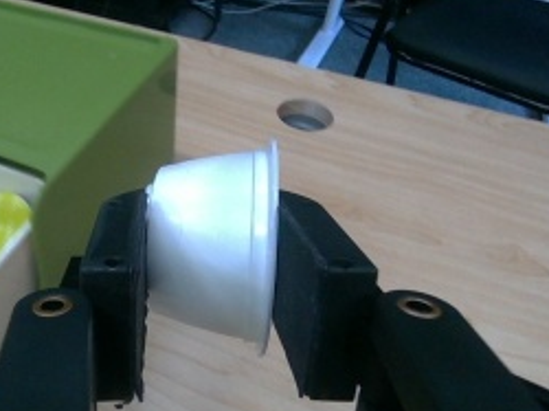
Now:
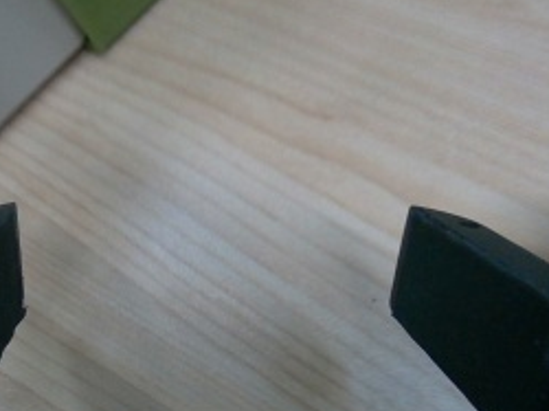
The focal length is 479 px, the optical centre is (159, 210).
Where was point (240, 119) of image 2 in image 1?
[175, 381]
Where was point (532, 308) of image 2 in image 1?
on the gripper
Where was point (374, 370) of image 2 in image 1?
out of view
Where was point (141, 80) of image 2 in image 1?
hidden
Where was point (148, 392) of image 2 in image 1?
out of view
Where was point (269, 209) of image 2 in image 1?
out of view
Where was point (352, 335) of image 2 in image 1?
out of view
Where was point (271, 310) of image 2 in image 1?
out of view
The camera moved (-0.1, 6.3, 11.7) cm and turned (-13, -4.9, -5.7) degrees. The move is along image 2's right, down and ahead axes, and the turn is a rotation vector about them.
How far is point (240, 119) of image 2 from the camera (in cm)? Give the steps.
Match in image 1: (175, 381)
Lens distortion: small
Corrected for the turn = (175, 381) rotated by (13, 4.9, 5.7) degrees = (203, 269)
Parallax in y = 269 - 119 = 150 px
Pixels from centre = 269 - 210 = 59 px
Depth = (focal length * move down - pixels from centre * move ahead) / parallax = (479 * 6.3 - 59 * 11.7) / 150 = (3017.7 - 690.3) / 150 = 2327.4 / 150 = 15.5 cm
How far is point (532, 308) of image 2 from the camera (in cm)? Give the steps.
Match in image 1: it moves with the camera, so can't triangulate
Depth ≈ 6.5 cm
